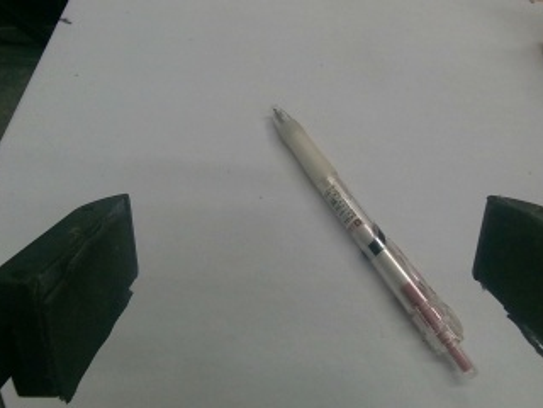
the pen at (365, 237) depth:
6.4 inches.
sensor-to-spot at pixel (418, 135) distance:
8.8 inches.
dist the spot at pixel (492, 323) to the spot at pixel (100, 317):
6.1 inches.
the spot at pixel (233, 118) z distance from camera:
8.0 inches.
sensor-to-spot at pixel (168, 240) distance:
6.0 inches.
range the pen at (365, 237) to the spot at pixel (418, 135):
3.7 inches.
